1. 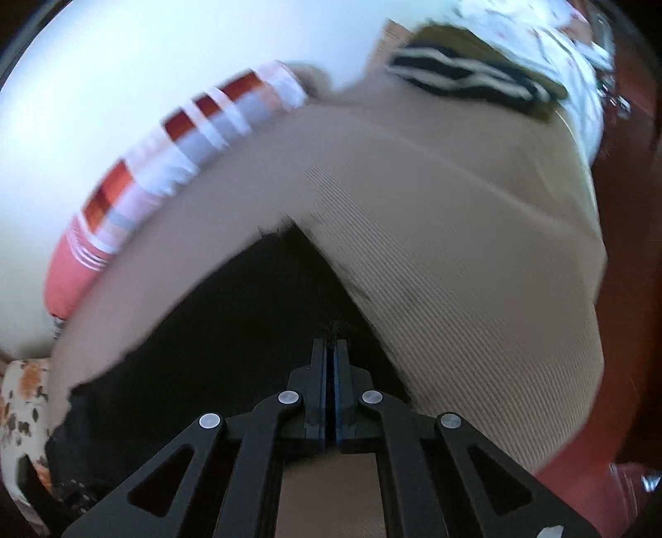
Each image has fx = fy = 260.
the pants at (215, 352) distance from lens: 184 millimeters
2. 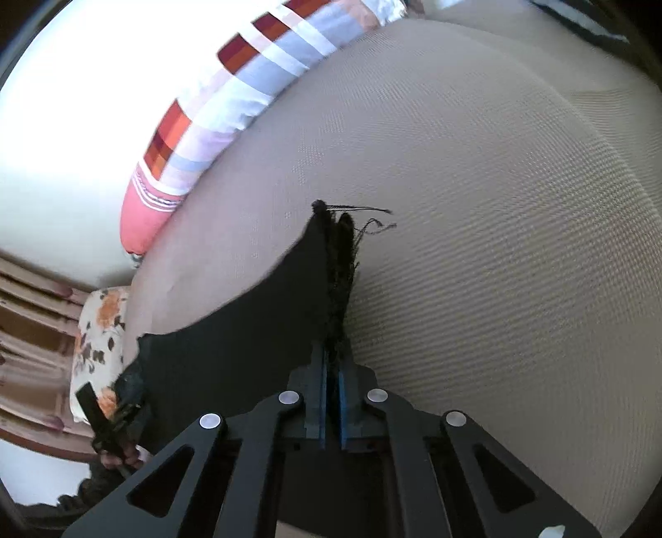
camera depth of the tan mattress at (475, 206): 114 millimeters
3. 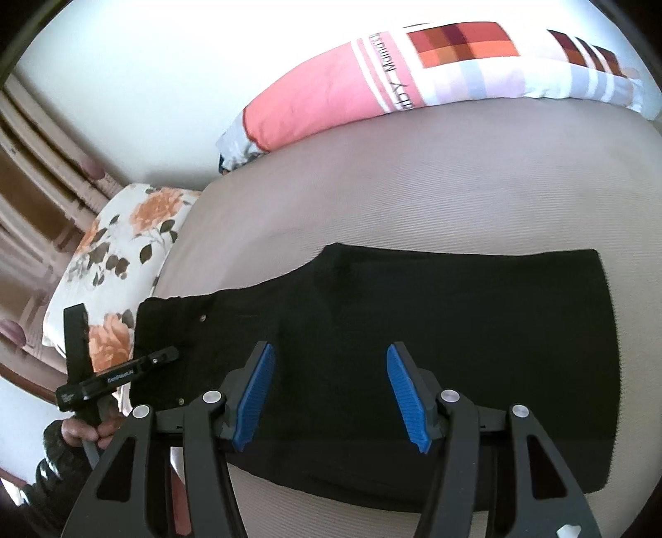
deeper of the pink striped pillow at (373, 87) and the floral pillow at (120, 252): the floral pillow
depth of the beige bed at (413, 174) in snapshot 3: 286 millimeters
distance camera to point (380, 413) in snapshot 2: 71 millimeters
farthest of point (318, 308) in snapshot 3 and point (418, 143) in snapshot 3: point (418, 143) in snapshot 3
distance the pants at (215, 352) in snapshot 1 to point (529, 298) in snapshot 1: 236 millimeters
